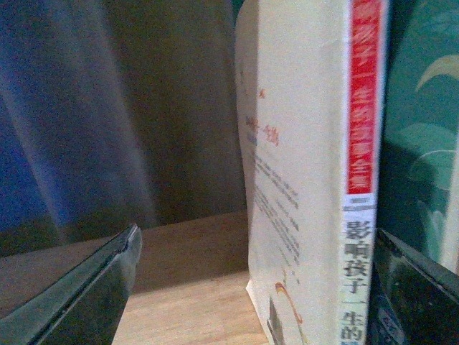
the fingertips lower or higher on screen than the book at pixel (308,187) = lower
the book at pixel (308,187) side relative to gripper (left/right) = right
